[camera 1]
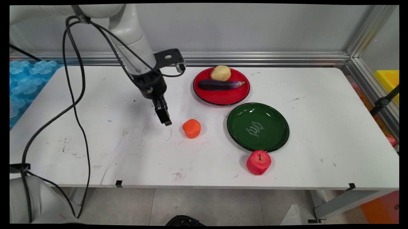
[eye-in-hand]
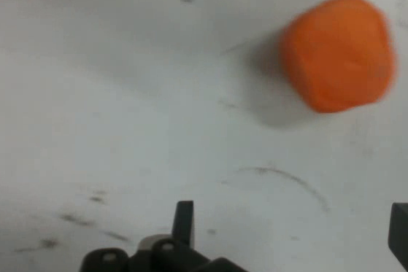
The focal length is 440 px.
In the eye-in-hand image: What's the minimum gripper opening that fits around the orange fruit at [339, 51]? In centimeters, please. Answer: Width-wise, the orange fruit at [339, 51] comes in at 6.0 centimeters.
